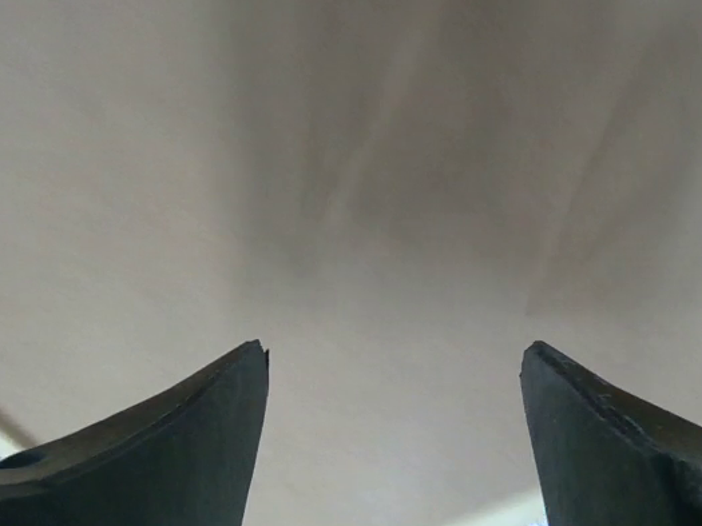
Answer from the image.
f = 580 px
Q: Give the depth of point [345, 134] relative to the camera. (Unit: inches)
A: Close to 5.8 in.
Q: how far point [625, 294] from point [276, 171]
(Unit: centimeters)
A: ~9.9 cm
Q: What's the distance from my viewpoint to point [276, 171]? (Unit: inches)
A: It's about 6.2 in away.
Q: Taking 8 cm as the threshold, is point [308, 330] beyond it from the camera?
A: yes
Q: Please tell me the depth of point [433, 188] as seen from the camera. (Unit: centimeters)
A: Estimated at 14.9 cm.
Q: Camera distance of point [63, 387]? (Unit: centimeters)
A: Approximately 21.4 cm.
